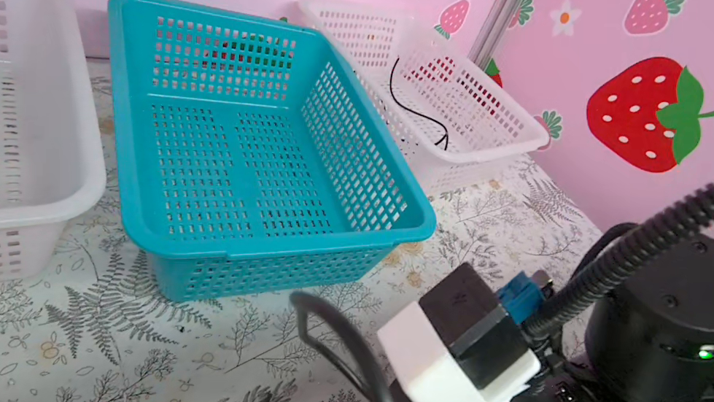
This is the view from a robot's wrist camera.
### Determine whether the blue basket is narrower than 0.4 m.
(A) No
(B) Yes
B

